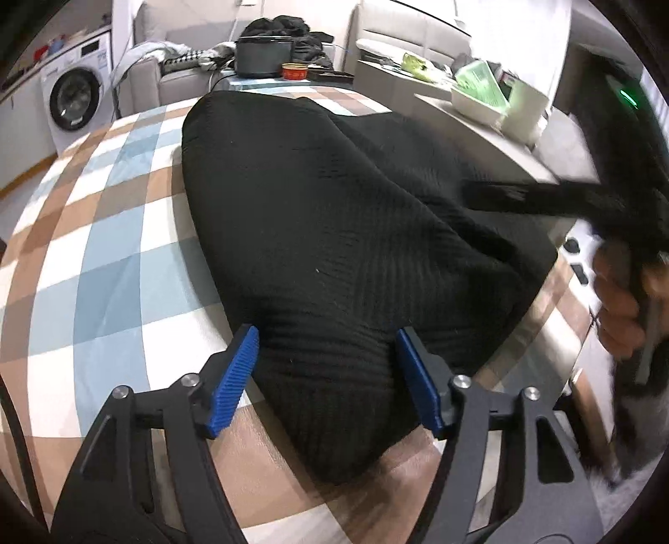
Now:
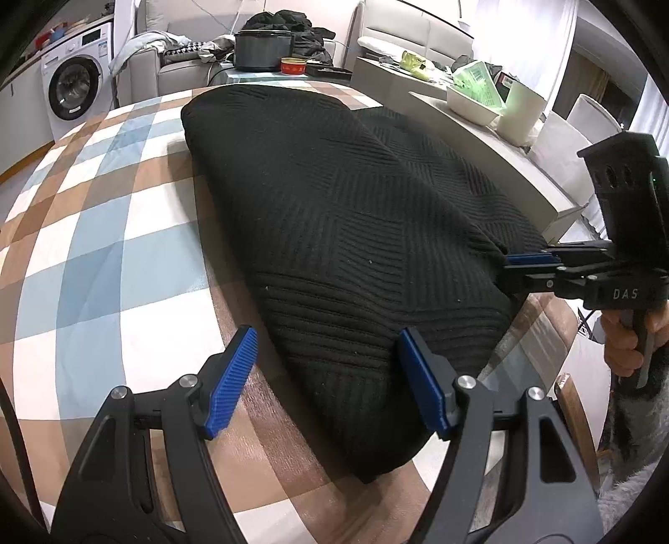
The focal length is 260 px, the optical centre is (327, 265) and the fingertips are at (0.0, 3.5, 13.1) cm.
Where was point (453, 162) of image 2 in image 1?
[459, 164]
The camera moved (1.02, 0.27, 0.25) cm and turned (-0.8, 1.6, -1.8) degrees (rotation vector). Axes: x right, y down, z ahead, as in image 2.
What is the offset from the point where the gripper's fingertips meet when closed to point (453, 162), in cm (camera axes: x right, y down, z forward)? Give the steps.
Same point in image 1: (459, 164)
Lens distortion: too large to triangulate
Estimated depth ≈ 27.6 cm
Right of the camera ≈ 15.6 cm
Down from the camera ≈ -12.7 cm
From the fingertips = (right, down, depth) − fingertips = (15.6, -12.7, 27.6) − (0.0, 3.5, 13.1) = (15.6, -16.2, 14.5) cm
Between the fingers? no
